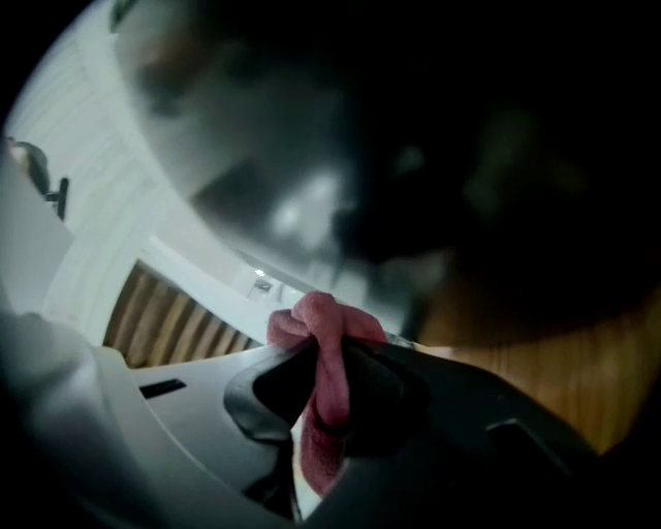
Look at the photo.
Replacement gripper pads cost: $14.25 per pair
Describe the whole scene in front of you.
A bunched, reddish-pink piece of fabric is held between the dark jaws of your gripper at the bottom of the view. A large, blurry, shiny, dark surface fills much of the upper part, with pale surfaces to the left and a wood-coloured area at the lower right. Brown slat-like stripes show at the lower left, and the corners of the image are black.
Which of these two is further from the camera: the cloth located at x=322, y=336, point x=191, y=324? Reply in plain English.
Out of the cloth located at x=322, y=336 and point x=191, y=324, the one further from the camera is point x=191, y=324.
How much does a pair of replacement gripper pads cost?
A pair of replacement gripper pads costs $14.25.
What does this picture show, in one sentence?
It shows a wide-angle view of your gripper holding a bunched pinkish cloth, with a large, dark, reflective object close to the camera.
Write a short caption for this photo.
A gripper pinches a dusky pink cloth beside a large, blurry, shiny object.
